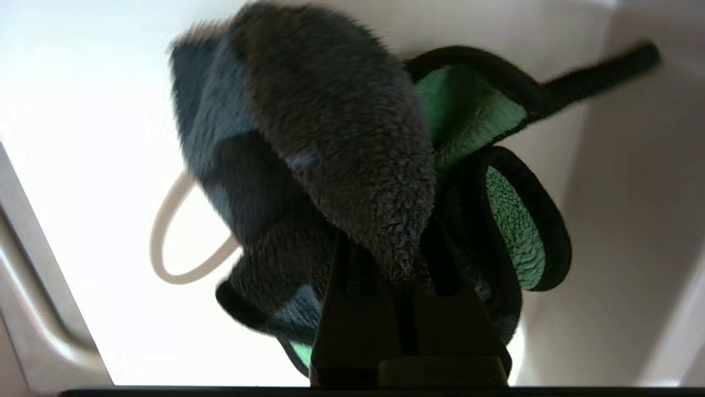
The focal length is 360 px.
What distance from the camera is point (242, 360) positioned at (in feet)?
0.63

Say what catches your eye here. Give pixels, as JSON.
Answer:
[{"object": "towel", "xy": [330, 144]}]

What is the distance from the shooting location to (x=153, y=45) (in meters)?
0.12

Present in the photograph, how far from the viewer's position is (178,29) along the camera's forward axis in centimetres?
12.2

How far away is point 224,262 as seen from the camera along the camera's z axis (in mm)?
165

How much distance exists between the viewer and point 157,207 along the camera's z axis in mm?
147
